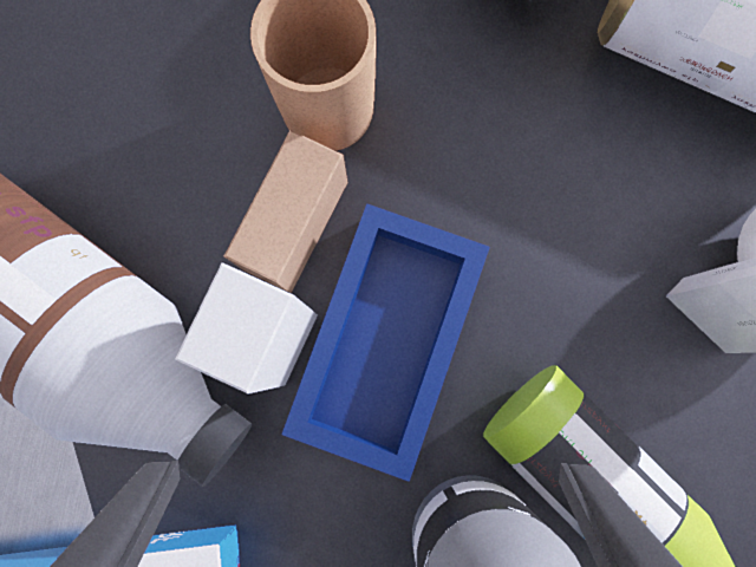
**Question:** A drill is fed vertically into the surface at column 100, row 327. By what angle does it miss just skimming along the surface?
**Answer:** 62 degrees

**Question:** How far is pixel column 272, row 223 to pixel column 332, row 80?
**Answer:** 9.0 centimetres

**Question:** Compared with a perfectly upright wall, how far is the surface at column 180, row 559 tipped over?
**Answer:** 90 degrees

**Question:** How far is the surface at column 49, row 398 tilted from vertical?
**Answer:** 62 degrees

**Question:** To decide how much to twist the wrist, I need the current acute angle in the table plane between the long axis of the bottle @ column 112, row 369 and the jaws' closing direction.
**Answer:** 36 degrees

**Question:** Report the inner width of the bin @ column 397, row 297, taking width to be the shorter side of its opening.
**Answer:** 3.9 centimetres

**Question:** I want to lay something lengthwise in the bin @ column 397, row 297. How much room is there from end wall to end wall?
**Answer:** 8.6 centimetres

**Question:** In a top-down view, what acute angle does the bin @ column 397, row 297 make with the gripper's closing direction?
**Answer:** 71 degrees

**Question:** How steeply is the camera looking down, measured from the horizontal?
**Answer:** 83 degrees

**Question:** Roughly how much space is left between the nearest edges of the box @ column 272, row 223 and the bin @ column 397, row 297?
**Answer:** 1.6 centimetres

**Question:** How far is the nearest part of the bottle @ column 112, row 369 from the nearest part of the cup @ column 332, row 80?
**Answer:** 9.1 centimetres

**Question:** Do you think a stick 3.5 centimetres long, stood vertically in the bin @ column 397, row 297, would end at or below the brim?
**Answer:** No

